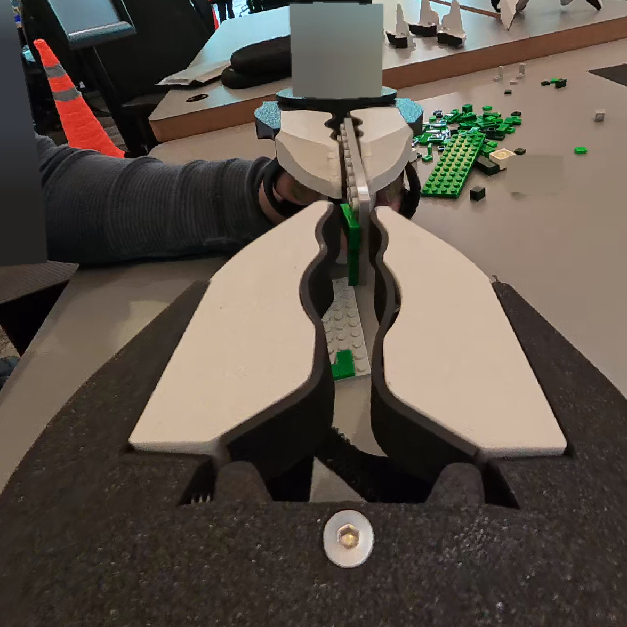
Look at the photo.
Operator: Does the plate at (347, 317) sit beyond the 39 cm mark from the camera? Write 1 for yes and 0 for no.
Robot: 0
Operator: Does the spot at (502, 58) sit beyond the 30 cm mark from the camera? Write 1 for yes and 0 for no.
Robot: 1
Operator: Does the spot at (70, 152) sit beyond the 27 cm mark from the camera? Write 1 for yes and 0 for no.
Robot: 1
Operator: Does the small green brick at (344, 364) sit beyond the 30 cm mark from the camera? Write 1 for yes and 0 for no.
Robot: 0
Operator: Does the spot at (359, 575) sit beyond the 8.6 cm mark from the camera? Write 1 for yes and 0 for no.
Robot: 0
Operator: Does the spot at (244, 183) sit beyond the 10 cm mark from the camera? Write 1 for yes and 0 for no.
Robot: 1
